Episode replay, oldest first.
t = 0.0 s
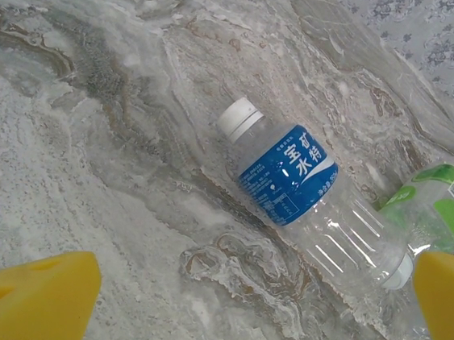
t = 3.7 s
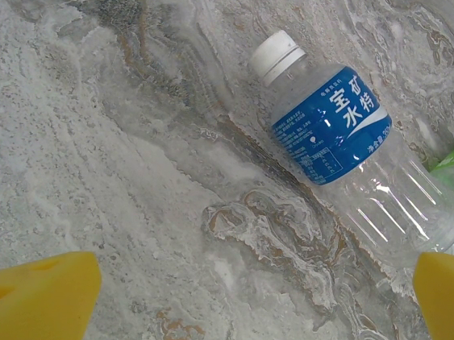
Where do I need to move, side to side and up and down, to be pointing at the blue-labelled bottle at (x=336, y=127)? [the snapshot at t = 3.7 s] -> 4.4cm to the right, then 0.9cm up
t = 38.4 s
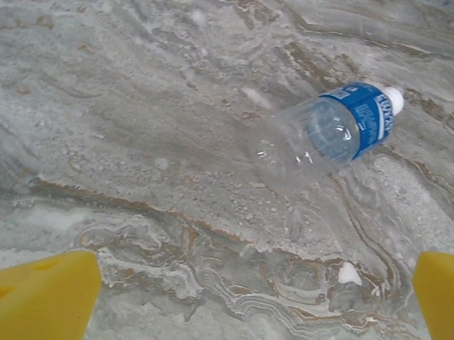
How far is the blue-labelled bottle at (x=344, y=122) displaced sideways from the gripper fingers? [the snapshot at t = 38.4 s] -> 7.2cm to the right
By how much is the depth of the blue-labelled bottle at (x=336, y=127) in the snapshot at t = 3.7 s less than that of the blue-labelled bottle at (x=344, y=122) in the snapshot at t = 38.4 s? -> 8.3cm
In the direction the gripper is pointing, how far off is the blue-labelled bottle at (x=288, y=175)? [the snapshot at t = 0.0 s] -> ~11.1cm
